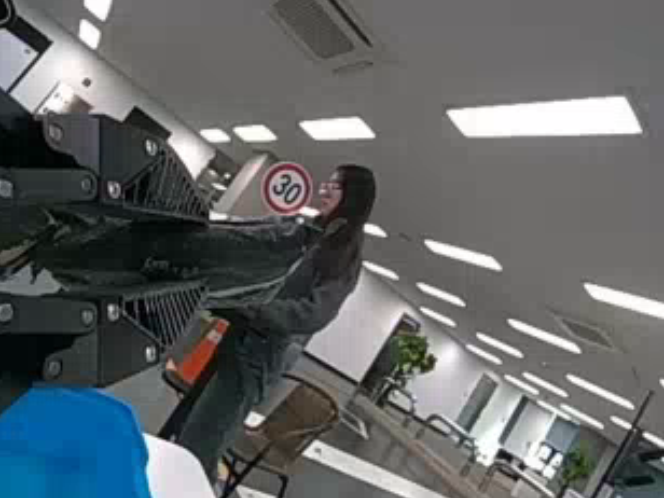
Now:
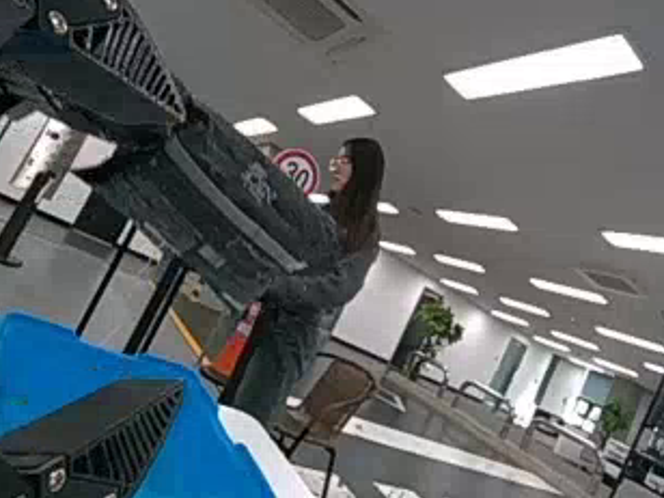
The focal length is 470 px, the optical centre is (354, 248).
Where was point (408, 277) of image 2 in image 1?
[389, 300]
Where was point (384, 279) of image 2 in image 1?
[365, 299]
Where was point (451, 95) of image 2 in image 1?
[451, 130]
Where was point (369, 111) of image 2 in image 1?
[370, 133]
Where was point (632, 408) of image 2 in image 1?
[594, 459]
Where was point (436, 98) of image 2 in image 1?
[437, 132]
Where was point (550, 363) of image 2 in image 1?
[519, 404]
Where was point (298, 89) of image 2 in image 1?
[302, 102]
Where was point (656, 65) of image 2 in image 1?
[655, 131]
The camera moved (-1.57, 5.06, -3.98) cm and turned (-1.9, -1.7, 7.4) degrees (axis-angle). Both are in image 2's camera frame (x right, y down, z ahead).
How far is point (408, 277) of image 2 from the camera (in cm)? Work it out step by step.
Match in image 1: (389, 300)
Lens distortion: small
With the camera's turn undone = (389, 300) rotated by (1.9, 1.7, -7.4) degrees = (408, 279)
Shift in y = 279 - 277 = 2 px, too small to triangulate
Estimated depth ≈ 645.2 cm
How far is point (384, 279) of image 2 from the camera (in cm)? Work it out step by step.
Match in image 1: (365, 299)
Lens distortion: small
With the camera's turn undone = (365, 299) rotated by (1.9, 1.7, -7.4) degrees = (384, 281)
Shift in y = 281 - 279 = 2 px, too small to triangulate
Estimated depth ≈ 627.3 cm
